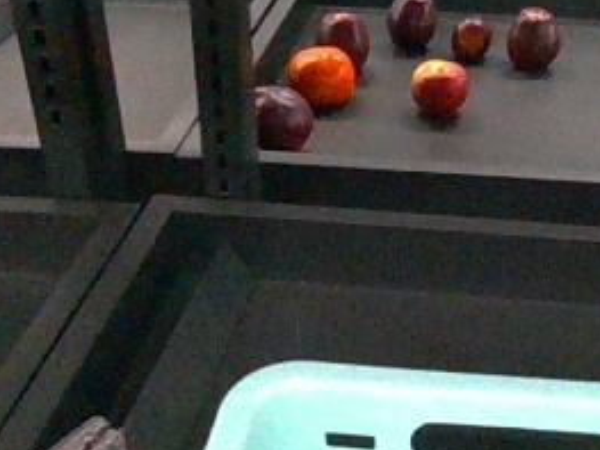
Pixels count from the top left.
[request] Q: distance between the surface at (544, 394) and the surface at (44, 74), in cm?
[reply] ~57.7 centimeters
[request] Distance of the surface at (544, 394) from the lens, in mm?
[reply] ~429 millimeters
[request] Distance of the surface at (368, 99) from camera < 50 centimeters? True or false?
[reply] false
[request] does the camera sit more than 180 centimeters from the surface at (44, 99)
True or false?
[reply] false
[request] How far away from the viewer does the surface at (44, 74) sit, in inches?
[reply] ~33.2 inches
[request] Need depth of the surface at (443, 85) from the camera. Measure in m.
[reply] ~1.176 meters
